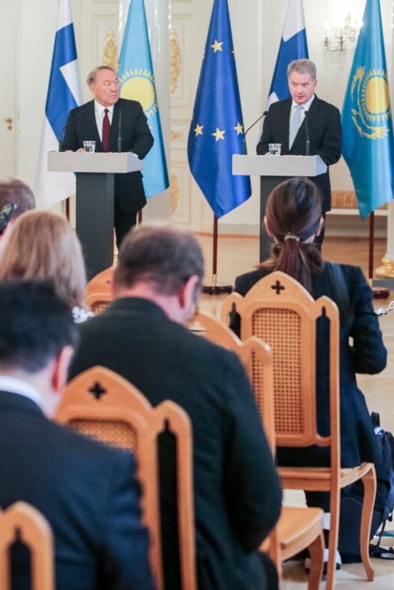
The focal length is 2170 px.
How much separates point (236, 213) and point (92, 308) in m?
20.0

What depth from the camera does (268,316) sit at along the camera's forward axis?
19.3 ft

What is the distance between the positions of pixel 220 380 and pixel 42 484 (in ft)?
3.88

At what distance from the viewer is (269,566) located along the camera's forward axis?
14.2ft

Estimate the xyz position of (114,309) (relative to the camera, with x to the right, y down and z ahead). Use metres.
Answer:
(-0.16, 0.03, 4.12)

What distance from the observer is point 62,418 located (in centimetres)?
349

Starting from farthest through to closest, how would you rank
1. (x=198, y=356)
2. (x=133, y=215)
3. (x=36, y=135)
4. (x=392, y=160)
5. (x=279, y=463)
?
(x=36, y=135) → (x=392, y=160) → (x=133, y=215) → (x=279, y=463) → (x=198, y=356)

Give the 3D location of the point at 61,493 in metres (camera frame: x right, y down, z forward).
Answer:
(-0.17, 0.25, 2.72)

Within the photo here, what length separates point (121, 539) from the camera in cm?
279

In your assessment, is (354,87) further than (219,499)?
Yes

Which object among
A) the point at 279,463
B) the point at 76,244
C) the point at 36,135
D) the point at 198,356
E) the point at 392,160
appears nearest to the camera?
the point at 198,356

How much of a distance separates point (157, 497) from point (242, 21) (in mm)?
22665

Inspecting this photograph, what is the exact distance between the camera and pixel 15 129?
91.8ft

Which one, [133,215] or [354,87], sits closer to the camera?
[133,215]

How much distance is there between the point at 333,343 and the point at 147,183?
11.4 m

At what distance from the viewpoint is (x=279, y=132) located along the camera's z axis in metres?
14.6

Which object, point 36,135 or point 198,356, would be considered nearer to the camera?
point 198,356

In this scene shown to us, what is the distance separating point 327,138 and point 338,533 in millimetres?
7673

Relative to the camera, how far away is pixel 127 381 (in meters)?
3.76

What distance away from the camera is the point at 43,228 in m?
4.87

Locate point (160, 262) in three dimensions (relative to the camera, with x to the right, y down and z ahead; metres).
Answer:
(-0.07, -0.06, 4.16)

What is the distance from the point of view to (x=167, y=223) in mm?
4480

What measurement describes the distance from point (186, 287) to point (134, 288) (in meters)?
0.10
